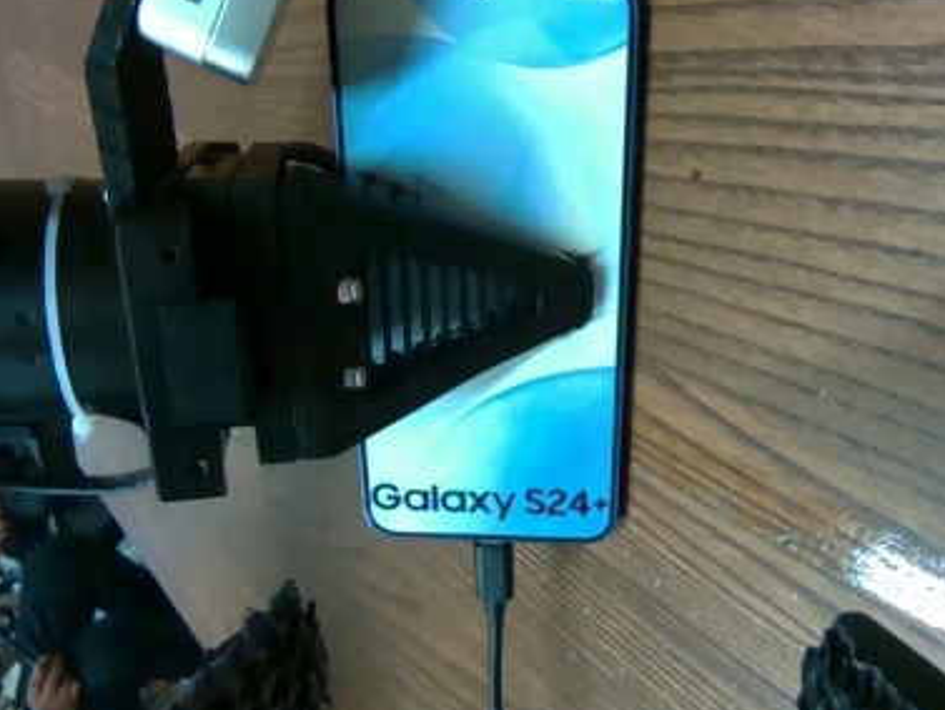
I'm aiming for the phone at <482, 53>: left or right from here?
left
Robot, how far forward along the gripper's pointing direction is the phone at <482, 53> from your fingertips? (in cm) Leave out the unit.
14.4
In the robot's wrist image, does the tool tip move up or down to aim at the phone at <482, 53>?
up
